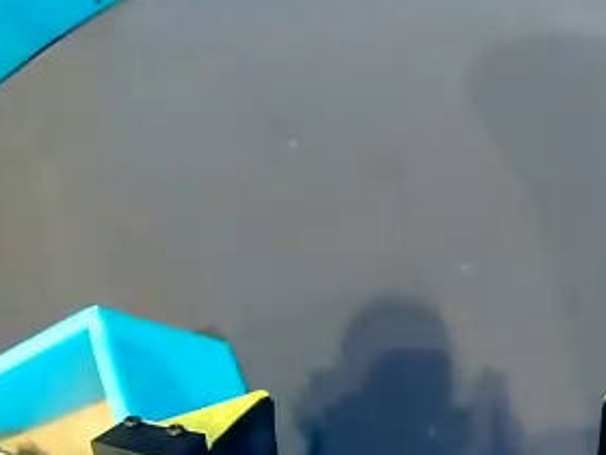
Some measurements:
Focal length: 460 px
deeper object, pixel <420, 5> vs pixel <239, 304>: Pixel <420, 5>
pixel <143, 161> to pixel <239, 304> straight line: 15.5 cm
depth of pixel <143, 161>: 37.7 cm
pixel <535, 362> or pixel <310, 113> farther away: Pixel <310, 113>
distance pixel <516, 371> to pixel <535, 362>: 1.4 cm
